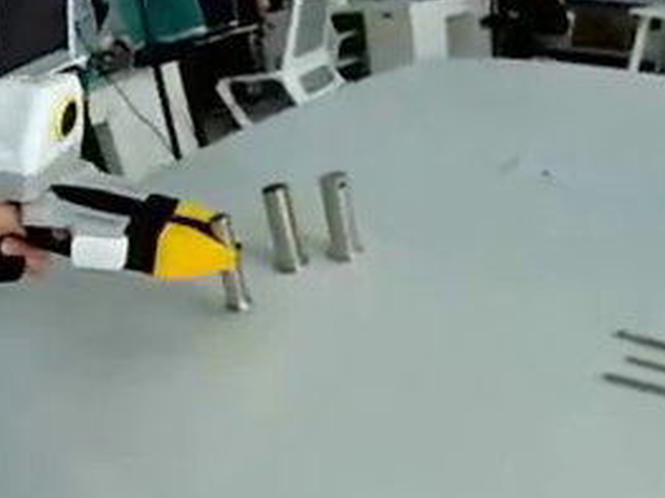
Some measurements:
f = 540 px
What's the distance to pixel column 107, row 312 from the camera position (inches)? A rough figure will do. 15 inches.
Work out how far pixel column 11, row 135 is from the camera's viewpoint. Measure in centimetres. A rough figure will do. 25 centimetres.
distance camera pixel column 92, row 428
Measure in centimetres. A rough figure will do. 28 centimetres.
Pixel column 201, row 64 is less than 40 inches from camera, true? No.
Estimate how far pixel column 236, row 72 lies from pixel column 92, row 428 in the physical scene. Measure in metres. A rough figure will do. 2.39 metres.
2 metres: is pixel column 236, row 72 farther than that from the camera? Yes.
